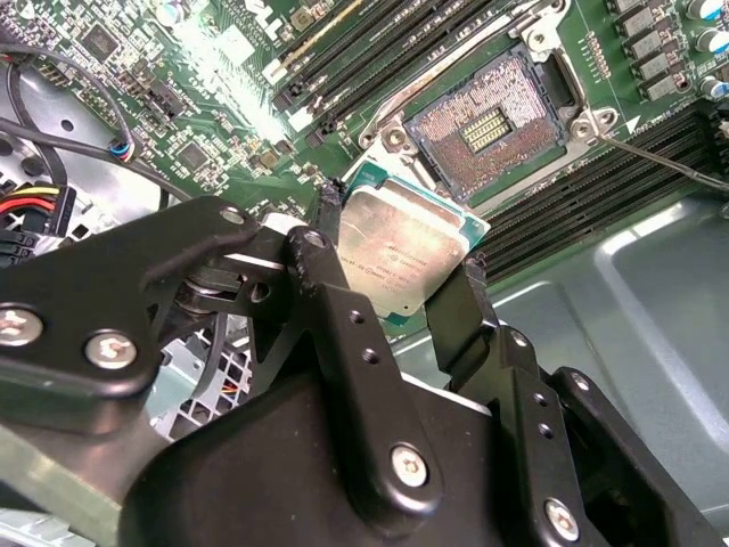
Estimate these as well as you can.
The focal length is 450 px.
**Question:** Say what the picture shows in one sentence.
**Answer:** A black gripper holds a silvery CPU near an open socket on a green circuit board.

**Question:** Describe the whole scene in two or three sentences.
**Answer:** A black mechanical gripper reaches into an open metal computer case, holding a square CPU between its fingers. Beyond it is a green motherboard with an open processor socket and rows of long black slots. Some cables run along the left side, and bare grey metal is visible on the right.

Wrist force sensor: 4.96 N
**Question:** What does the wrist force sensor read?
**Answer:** The wrist force sensor reads 4.96 N.

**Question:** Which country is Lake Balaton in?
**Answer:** Hungary

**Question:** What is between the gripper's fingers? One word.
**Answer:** CPU

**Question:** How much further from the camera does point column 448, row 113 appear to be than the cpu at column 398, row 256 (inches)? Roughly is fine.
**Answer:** approximately 2 in

